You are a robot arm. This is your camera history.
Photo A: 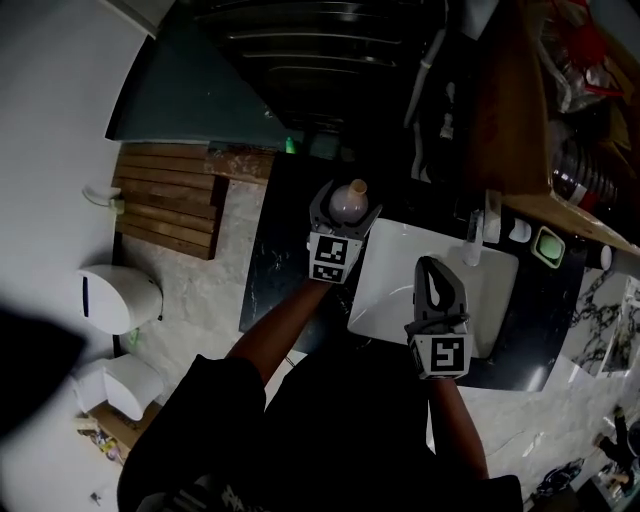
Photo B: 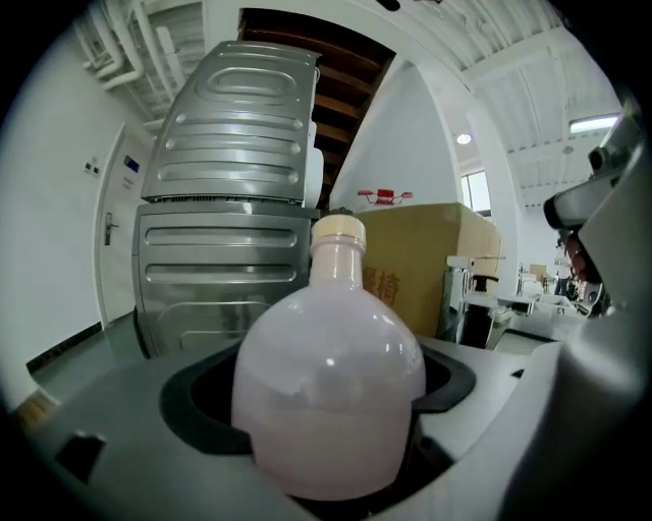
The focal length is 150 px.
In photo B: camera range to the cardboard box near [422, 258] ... 324 millimetres
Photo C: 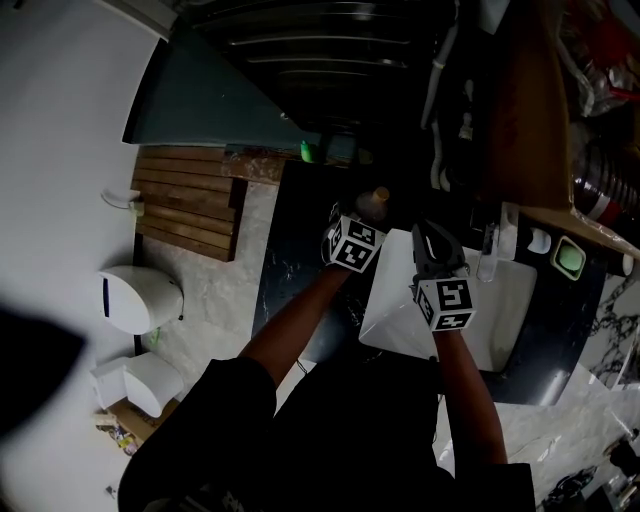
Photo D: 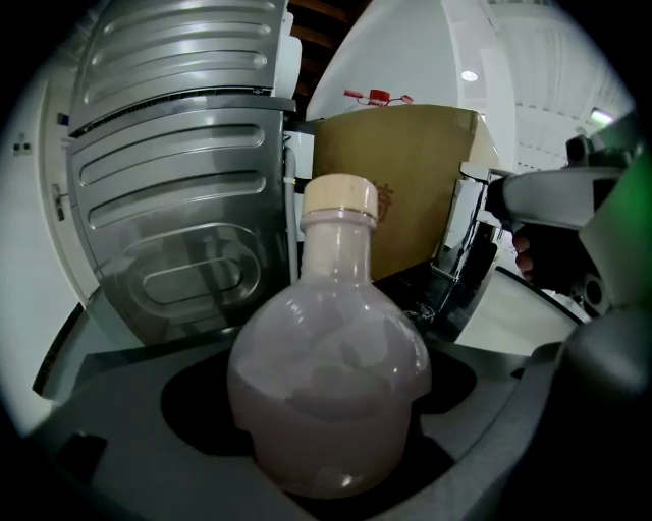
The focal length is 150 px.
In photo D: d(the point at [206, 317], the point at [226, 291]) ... 106 millimetres
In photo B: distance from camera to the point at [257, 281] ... 369 millimetres
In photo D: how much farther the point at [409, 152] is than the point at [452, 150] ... 63 millimetres
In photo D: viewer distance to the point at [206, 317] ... 338 millimetres
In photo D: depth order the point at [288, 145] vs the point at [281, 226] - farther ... the point at [288, 145]
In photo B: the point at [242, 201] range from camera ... 353 millimetres
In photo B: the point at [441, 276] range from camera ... 282 millimetres
